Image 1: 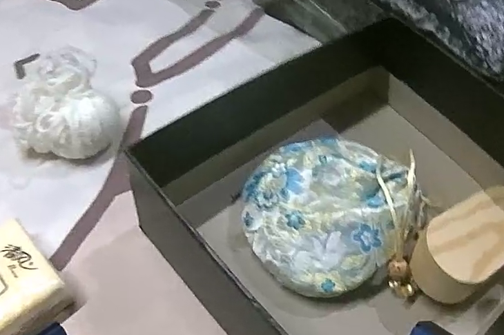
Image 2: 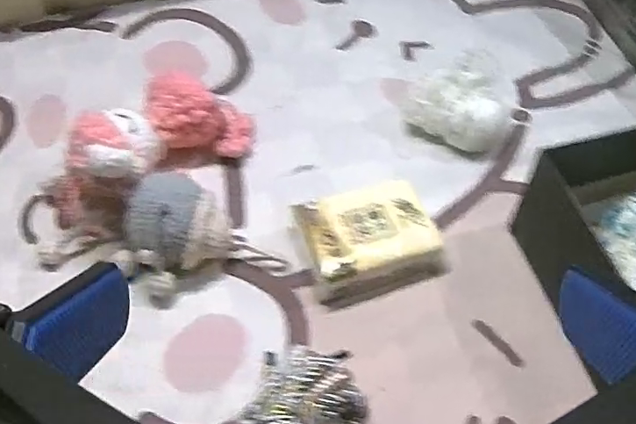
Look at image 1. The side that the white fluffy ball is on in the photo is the left.
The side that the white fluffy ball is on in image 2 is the right.
